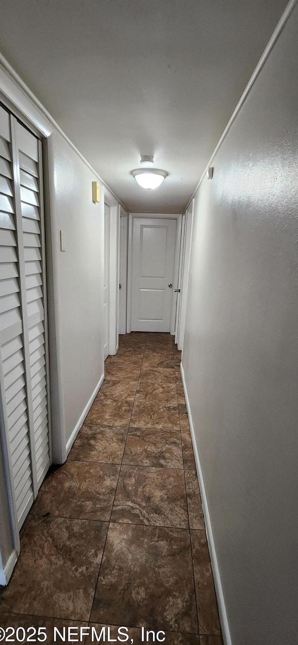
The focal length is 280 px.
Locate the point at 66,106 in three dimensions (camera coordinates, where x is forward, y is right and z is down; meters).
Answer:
(1.29, -0.38, -1.00)

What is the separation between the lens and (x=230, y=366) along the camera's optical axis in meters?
1.17

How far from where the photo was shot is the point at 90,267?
90.6 inches

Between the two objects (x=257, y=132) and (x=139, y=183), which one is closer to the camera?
(x=257, y=132)

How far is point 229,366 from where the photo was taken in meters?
1.19

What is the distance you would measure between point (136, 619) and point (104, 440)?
1114mm

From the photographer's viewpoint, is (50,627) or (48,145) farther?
(48,145)

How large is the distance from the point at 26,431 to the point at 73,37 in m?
1.56

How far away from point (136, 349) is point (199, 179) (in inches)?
97.7

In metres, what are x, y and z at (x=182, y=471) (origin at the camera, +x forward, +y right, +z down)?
(1.85, 0.22, 0.99)

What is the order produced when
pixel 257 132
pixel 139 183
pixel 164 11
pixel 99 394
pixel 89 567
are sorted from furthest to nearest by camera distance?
pixel 99 394, pixel 139 183, pixel 89 567, pixel 257 132, pixel 164 11

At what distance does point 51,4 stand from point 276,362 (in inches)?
45.3

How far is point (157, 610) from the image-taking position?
43.6 inches

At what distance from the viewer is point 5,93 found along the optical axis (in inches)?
40.3

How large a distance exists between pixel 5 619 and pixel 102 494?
0.66 m

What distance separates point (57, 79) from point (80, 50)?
0.21m

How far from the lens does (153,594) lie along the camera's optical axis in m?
1.16

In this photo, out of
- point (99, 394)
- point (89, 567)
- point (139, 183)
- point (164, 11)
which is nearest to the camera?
point (164, 11)

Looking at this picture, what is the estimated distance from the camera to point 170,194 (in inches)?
121

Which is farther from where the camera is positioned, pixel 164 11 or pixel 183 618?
pixel 183 618

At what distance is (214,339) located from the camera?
1.53 meters

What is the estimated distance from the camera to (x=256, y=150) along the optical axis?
0.97 metres

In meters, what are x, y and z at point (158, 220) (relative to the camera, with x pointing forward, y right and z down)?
(4.50, 0.14, -1.63)
